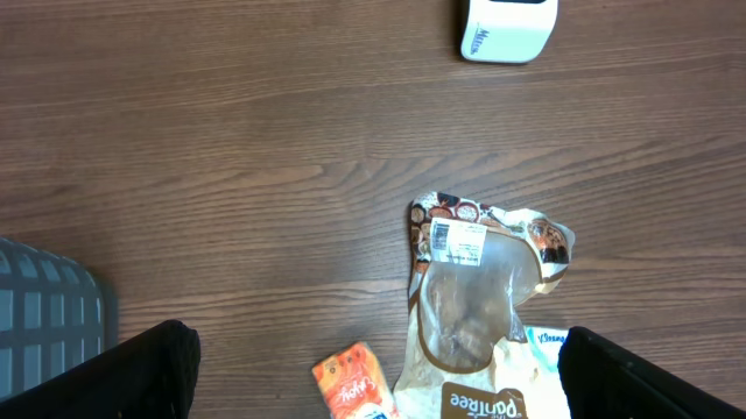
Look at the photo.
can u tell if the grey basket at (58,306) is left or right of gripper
Left.
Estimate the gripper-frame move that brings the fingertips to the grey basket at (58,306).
Left: 8.6 inches, down: 4.0 inches, forward: 5.2 inches.
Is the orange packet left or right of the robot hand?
Left.
